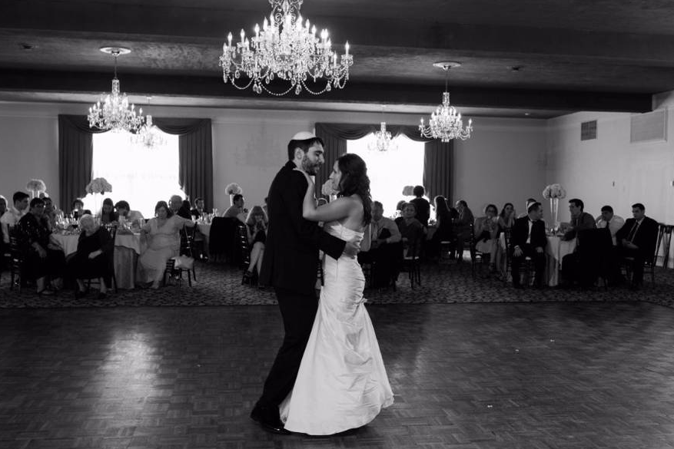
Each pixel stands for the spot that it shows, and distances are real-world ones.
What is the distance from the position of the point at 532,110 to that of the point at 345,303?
36.5ft

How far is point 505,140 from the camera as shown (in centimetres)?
1727

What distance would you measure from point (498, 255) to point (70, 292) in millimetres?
6251

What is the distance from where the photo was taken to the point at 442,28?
25.7 ft

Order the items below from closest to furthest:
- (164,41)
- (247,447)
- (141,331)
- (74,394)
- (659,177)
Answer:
(247,447), (74,394), (141,331), (164,41), (659,177)

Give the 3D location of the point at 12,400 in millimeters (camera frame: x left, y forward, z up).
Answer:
(2027, 4175, -1100)

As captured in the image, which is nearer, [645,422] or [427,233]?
[645,422]

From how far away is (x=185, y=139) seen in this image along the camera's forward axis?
15668mm

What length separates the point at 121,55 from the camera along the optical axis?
377 inches

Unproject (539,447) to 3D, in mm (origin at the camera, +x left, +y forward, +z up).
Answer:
(-1058, 3470, -1166)

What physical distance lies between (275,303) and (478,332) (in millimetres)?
2545

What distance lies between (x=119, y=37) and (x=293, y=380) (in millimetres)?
5172

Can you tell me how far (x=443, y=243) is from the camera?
12.8m

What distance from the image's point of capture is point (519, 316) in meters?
7.22

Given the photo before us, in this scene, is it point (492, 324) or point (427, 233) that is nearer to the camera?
point (492, 324)

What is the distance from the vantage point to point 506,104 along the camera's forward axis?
498 inches

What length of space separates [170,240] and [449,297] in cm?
381

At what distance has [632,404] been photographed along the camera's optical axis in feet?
13.8

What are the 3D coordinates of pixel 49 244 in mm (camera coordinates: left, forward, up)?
(3745, 8686, -260)

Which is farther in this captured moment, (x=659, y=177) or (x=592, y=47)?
(x=659, y=177)

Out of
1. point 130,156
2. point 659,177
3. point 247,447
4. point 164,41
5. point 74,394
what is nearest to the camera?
point 247,447

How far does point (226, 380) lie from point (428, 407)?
1.45m

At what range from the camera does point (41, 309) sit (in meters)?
7.36
